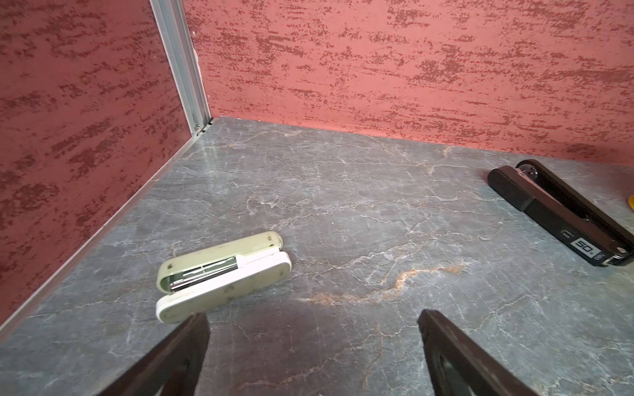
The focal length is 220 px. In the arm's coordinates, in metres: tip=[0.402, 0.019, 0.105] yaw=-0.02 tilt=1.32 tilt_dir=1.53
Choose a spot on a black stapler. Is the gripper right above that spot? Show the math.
Black stapler: at (527, 184)
Where the gripper would land: (305, 380)
Error right in the picture ≈ 0.287 m
Error up in the picture ≈ 0.191 m
Picture right, in the arm's axes = (cos(yaw), sin(yaw)) = (cos(-0.02), sin(-0.02)) = (1.000, -0.020)
Picture up, in the arm's axes = (-sin(yaw), cos(yaw)) = (0.020, 1.000)
Move = error right × picture right + error up × picture up = 0.287 × (1.000, -0.020) + 0.191 × (0.020, 1.000) = (0.291, 0.185) m
Goal = tip + move = (0.402, 0.019) + (0.291, 0.185) = (0.693, 0.204) m
Length of the move = √(0.291² + 0.185²) = 0.345 m
Lined up (within 0.02 m)? 0.345 ≥ 0.02, so no
